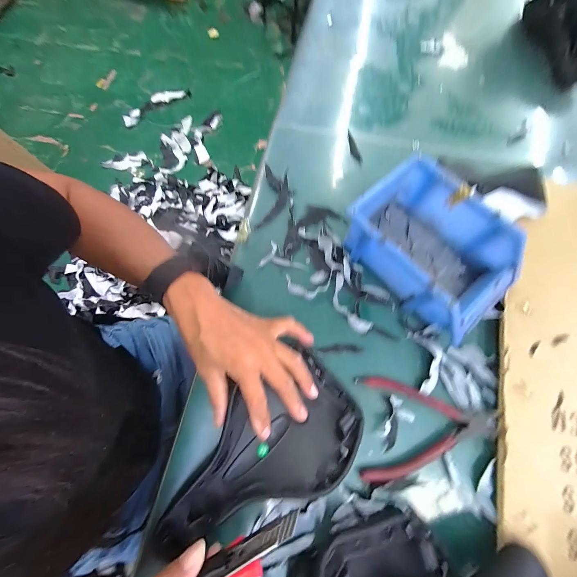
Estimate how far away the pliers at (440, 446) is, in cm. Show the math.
Edges: (360, 477), (496, 416)
True span across the line of sight ≈ 15.5 cm
Apparent span = sqrt((496 - 360)^2 + (477 - 416)^2) = 149 px
Focal length ≈ 250 px
Distance from the camera = focal length * true span / apparent span = 250 * 15.5 / 149 = 26.0 cm
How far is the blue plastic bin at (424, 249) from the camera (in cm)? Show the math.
Edges: (365, 192), (501, 298)
True span across the line of sight ≈ 19.7 cm
Apparent span = sqrt((501 - 365)^2 + (298 - 192)^2) = 172 px
Distance from the camera = focal length * true span / apparent span = 250 * 19.7 / 172 = 28.6 cm
